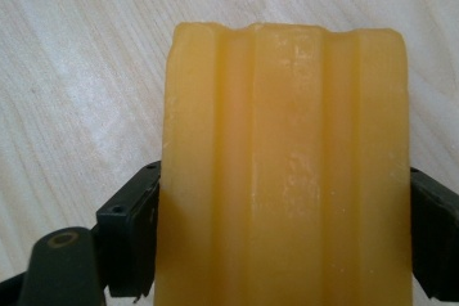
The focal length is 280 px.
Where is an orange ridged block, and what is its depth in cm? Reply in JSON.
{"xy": [286, 167], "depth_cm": 7.4}
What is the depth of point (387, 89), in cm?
7.7
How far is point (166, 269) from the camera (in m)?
0.073
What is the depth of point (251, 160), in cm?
7.5
